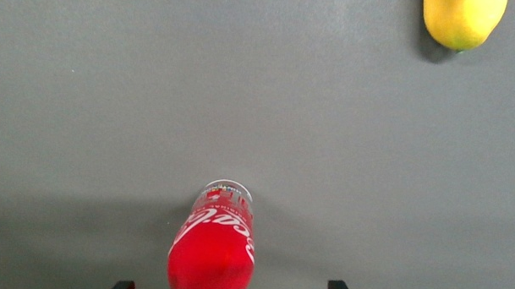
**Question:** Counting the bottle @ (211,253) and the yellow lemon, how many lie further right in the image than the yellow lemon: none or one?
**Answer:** none

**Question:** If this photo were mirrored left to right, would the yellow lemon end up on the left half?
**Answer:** yes

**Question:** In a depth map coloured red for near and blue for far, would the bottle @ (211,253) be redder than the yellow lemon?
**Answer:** yes

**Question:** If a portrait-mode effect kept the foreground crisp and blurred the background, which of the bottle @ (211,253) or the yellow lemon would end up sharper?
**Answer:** the bottle

